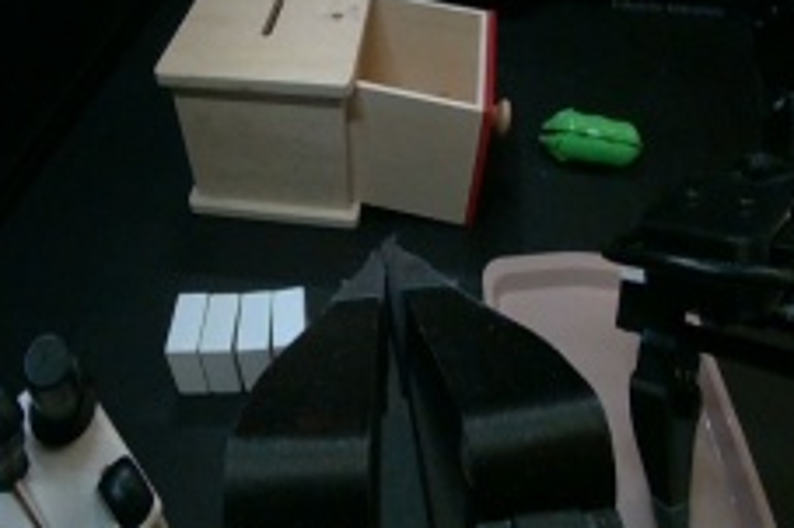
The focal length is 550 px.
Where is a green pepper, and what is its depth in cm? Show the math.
Position in the image: (568, 134)
Edges: (544, 132), (641, 144)
Apparent size = √((641 − 544)² + (144 − 132)²) = 98 px
Physical size ≈ 8.9 cm
Distance from the camera = focal length × physical size ÷ apparent size = 550 × 8.9 ÷ 98 = 49.9 cm
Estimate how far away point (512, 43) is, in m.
0.652
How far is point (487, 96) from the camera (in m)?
0.435
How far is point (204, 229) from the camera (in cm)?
49.4
